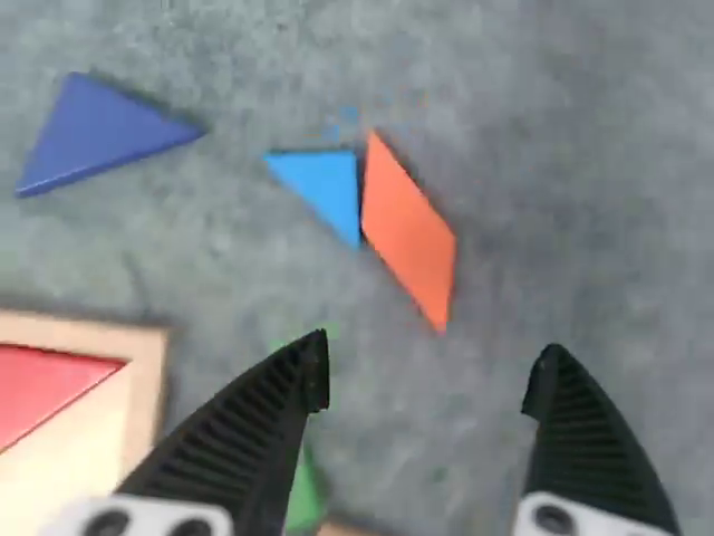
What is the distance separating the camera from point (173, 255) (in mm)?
187

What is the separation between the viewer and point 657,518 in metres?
0.075

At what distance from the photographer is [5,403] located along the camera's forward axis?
0.565ft

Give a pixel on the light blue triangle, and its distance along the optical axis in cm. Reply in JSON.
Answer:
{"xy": [325, 184], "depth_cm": 18.3}

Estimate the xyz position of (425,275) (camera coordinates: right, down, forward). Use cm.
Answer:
(2.1, 0.3, 18.5)

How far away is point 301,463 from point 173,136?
0.126 meters

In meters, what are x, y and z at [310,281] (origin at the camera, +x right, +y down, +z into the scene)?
(-0.022, 0.005, 0.189)

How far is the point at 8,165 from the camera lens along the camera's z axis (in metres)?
0.183

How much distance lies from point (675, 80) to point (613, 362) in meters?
0.114

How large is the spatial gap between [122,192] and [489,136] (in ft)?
0.457

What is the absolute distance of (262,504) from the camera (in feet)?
0.269

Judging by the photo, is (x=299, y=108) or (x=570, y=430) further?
(x=299, y=108)

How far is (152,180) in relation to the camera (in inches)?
7.34

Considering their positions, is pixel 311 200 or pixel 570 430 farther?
pixel 311 200

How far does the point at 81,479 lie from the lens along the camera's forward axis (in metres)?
0.183

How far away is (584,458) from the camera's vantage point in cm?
8.7

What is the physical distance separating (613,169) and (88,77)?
0.660 ft
